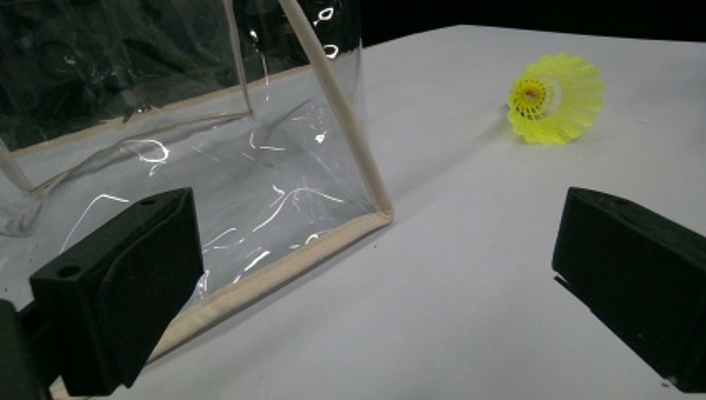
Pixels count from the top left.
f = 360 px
the spot at (483,115) depth (from camera): 32.4 centimeters
proximity winner the bag @ (250,167) vs the spot at (200,257): The spot at (200,257)
depth of the spot at (437,75): 42.7 centimeters
proximity winner the spot at (488,337) vs the spot at (606,290): The spot at (606,290)
nearer of the spot at (573,334) and the spot at (561,72): The spot at (573,334)
